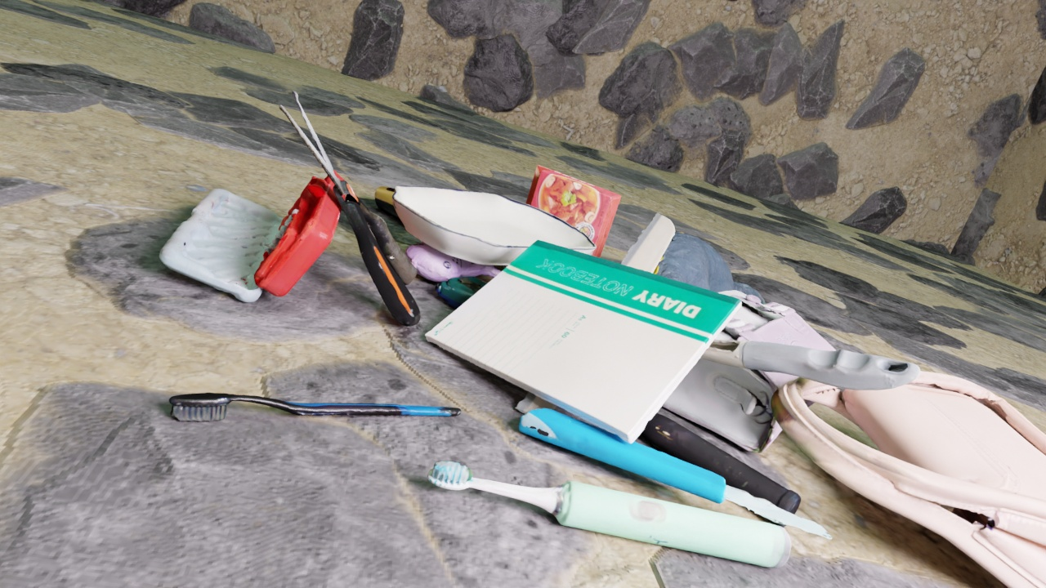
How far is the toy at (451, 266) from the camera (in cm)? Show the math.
Edge pixels: (406, 249), (493, 276)
Actual span across the line of sight ≈ 9.7 cm
Span in pixels = √((493 - 406)² + (276 - 249)²) = 91 px
Focal length ≈ 750 px
Distance = focal length · actual span / span in pixels = 750 · 9.7 / 91 = 79.9 cm
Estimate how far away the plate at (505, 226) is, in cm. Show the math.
Edge pixels: (401, 222), (593, 243)
Actual span across the line of sight ≈ 21.2 cm
Span in pixels = √((593 - 401)² + (243 - 222)²) = 193 px
Distance = focal length · actual span / span in pixels = 750 · 21.2 / 193 = 82.4 cm
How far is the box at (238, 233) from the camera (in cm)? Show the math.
Edge pixels: (159, 254), (333, 234)
Actual span across the line of sight ≈ 15.3 cm
Span in pixels = √((333 - 159)² + (254 - 234)²) = 175 px
Distance = focal length · actual span / span in pixels = 750 · 15.3 / 175 = 65.6 cm
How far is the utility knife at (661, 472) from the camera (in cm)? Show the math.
Edge pixels: (519, 417), (829, 533)
Actual span across the line of sight ≈ 21.8 cm
Span in pixels = √((829 - 519)² + (533 - 417)²) = 331 px
Distance = focal length · actual span / span in pixels = 750 · 21.8 / 331 = 49.4 cm
